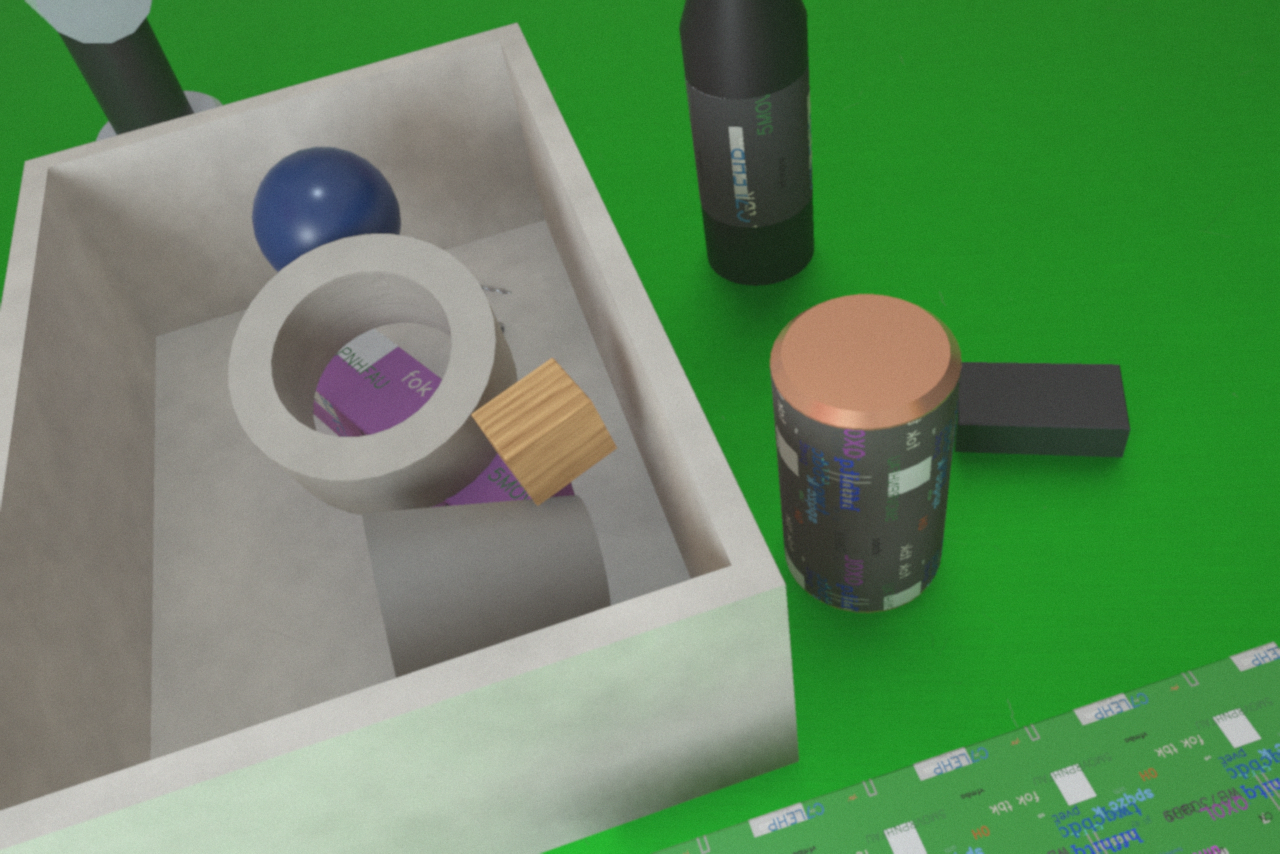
the ball at [320, 203] camera range	48.3 centimeters
the spot at [649, 307] distance to camera	42.1 centimeters
d(the box at [1042, 409], the can at [864, 448])	15.2 centimeters
the can at [864, 448] distance to camera	37.6 centimeters
camera depth of the box at [1042, 409]	48.9 centimeters
distance to the spot at [346, 131] minus distance to the spot at [991, 567]	12.3 centimeters
